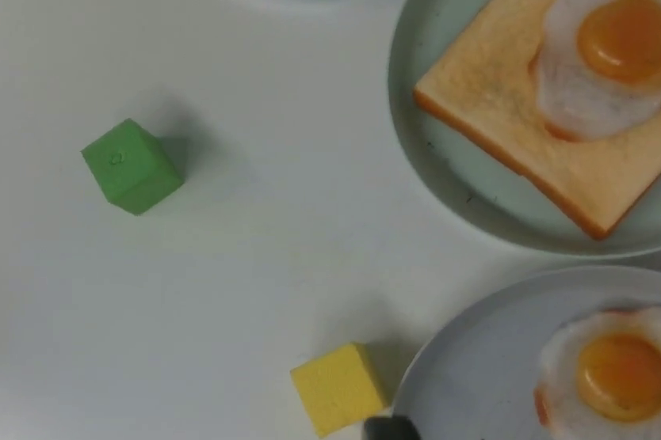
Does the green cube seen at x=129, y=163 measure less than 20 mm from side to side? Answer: No
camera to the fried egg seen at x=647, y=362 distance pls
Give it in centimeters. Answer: 31.6 cm
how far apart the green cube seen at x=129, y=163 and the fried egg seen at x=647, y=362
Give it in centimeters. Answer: 26.6 cm
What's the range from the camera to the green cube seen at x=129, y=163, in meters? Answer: 0.382 m
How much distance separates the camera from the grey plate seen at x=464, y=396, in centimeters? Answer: 34.8 cm
